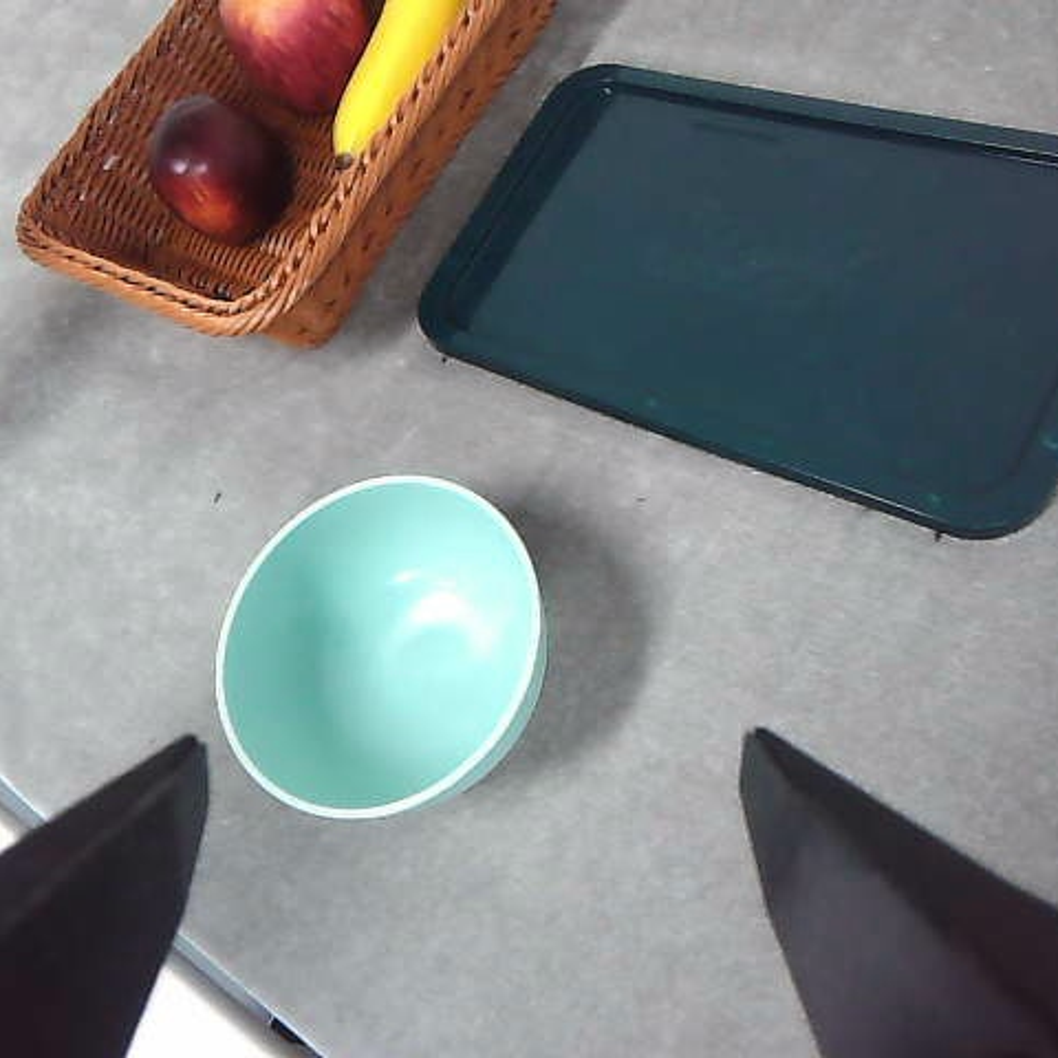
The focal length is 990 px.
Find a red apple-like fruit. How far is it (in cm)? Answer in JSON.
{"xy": [296, 49], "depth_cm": 48.6}
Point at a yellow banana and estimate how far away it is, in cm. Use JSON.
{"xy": [400, 42], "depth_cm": 46.4}
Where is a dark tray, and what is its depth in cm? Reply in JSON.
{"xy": [880, 307], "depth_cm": 37.4}
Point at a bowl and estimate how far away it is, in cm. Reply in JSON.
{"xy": [380, 651], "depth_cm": 38.6}
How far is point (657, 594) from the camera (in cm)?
36.3
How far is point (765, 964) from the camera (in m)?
0.302
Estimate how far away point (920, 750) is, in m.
0.311
